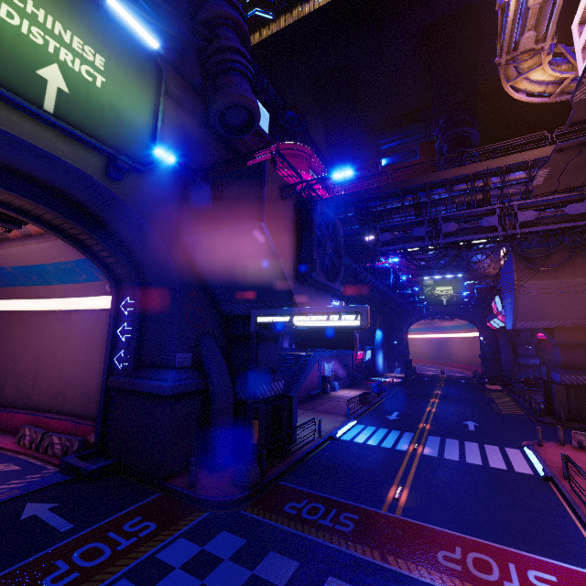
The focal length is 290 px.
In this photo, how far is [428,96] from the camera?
245 feet

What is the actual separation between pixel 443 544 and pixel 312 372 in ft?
73.9

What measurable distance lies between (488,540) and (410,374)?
47.4 meters

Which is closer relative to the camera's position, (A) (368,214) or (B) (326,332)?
(B) (326,332)

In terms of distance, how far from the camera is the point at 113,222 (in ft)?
43.8

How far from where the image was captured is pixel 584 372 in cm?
2369

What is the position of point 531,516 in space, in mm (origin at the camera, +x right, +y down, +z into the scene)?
(8579, 8053, 10539)

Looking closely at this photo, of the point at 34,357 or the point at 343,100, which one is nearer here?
the point at 34,357

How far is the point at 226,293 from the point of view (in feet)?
50.5

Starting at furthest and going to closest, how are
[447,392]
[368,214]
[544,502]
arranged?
[447,392] > [368,214] > [544,502]

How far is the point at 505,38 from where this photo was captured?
1727 centimetres

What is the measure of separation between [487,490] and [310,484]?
24.5 feet

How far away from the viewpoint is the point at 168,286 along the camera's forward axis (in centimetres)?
1444

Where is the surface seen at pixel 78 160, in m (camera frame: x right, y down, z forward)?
(-7.74, -4.77, 10.56)

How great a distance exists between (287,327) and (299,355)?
856 centimetres

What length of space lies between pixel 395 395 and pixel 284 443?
2306 cm

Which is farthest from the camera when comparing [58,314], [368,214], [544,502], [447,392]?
[447,392]

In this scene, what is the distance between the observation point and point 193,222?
1391 cm

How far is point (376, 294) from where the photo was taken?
35156 millimetres

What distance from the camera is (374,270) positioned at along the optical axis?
2709 cm

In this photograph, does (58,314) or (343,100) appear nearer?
(58,314)

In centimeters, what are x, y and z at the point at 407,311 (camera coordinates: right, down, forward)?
(2162, 353, 5512)

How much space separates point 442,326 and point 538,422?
55715mm
